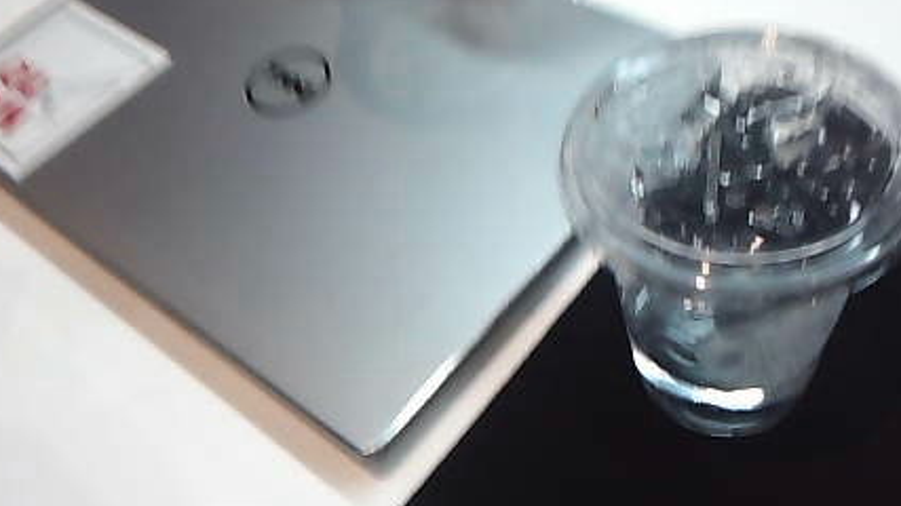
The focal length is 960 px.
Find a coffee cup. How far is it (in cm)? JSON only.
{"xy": [741, 230], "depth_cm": 24.3}
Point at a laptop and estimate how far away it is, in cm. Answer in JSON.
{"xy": [307, 199], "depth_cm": 39.7}
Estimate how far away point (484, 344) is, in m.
0.361
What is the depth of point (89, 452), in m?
0.361
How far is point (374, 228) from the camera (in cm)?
38.2
